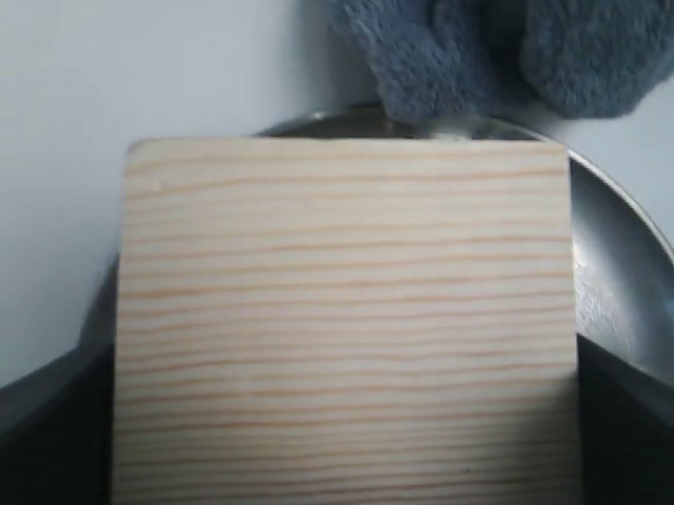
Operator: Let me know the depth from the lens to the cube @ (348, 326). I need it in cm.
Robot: 8.0 cm
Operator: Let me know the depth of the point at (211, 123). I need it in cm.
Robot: 23.3 cm
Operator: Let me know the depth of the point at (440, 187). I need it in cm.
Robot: 8.3 cm
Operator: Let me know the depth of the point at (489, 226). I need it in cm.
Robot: 8.3 cm
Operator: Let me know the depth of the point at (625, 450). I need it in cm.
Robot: 7.3 cm
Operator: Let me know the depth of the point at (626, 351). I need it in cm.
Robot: 23.0 cm
